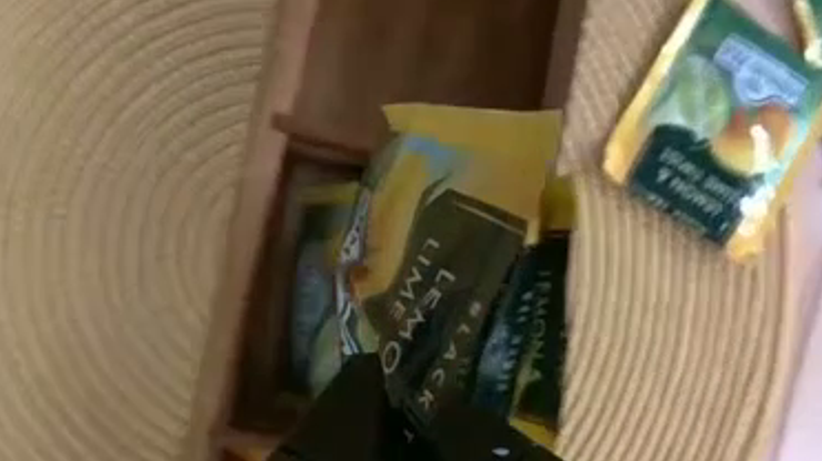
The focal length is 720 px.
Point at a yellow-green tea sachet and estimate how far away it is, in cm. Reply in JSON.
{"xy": [727, 111], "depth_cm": 24.5}
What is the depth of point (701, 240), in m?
0.250
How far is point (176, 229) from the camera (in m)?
0.219
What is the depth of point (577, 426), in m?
0.243
